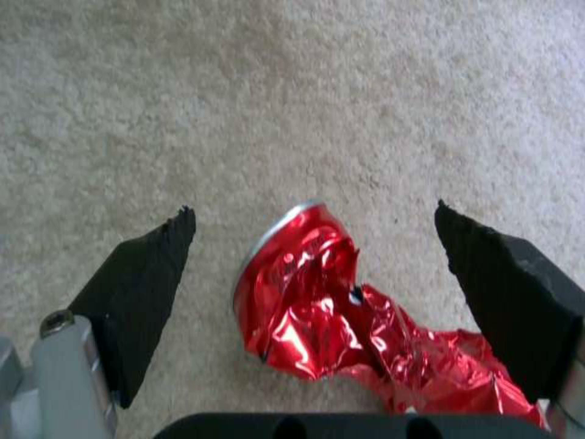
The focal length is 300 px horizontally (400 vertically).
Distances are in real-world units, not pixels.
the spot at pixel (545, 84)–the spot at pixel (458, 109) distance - 154mm
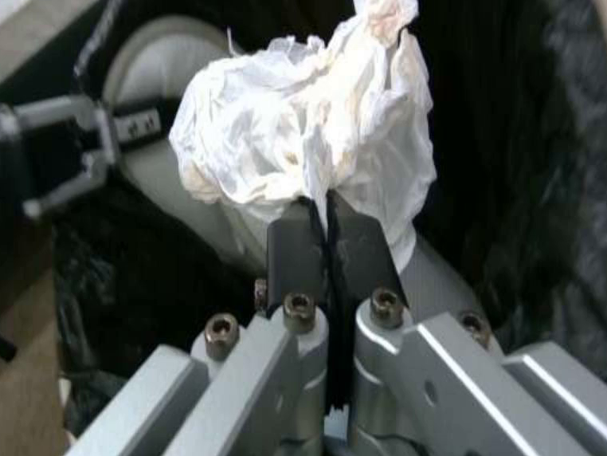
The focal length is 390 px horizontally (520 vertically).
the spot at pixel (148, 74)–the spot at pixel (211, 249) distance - 96mm
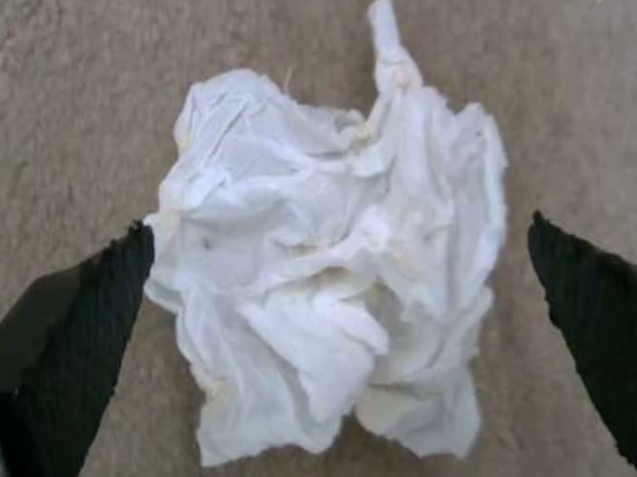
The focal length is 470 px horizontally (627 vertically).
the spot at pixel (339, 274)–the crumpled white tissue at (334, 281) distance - 2mm
